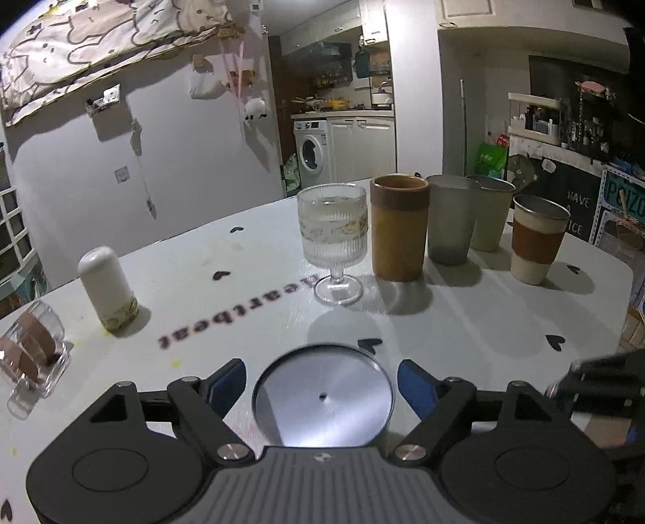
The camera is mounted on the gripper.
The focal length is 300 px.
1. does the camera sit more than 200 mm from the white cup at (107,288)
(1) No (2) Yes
2
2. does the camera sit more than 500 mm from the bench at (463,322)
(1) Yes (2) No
2
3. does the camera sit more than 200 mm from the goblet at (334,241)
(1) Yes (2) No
1
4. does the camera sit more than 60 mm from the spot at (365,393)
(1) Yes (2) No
1
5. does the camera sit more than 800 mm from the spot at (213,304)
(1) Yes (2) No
2
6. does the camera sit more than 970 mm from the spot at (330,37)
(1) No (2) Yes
2
